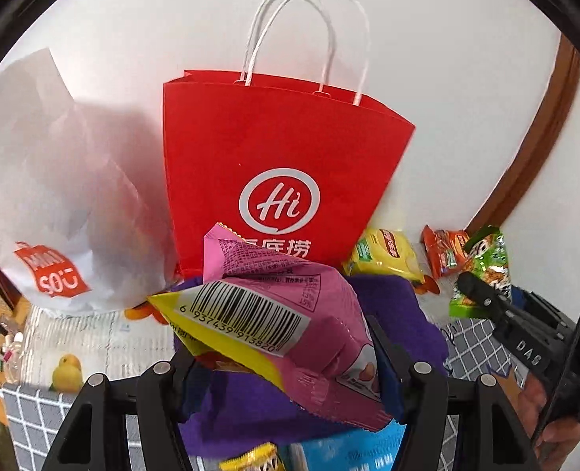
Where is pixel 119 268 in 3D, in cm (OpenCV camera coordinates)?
(-18.5, 3.2, 21.5)

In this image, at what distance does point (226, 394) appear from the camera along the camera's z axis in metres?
0.222

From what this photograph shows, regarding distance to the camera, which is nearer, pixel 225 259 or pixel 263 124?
pixel 225 259

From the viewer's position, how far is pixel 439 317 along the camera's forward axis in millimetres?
373

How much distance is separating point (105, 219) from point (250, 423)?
0.254 meters

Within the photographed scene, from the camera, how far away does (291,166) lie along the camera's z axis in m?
0.222

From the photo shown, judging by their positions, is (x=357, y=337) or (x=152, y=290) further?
(x=152, y=290)

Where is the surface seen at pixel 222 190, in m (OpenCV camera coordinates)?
(-0.063, -0.044, 0.224)

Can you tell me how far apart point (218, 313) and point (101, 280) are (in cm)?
22.6

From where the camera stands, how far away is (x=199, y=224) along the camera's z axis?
0.245 m

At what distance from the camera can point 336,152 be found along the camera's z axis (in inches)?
8.55

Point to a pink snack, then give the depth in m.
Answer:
[291,318], 0.070 m

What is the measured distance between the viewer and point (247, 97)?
0.546 feet

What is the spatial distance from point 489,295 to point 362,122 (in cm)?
17.9

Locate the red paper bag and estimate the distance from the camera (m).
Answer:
(279,171), 0.224 m

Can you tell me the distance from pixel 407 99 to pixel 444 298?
0.383m

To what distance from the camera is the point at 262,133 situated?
19.2 cm

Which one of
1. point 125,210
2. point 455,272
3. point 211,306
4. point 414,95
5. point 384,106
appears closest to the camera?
point 211,306

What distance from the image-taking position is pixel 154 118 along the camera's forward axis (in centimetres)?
23.4
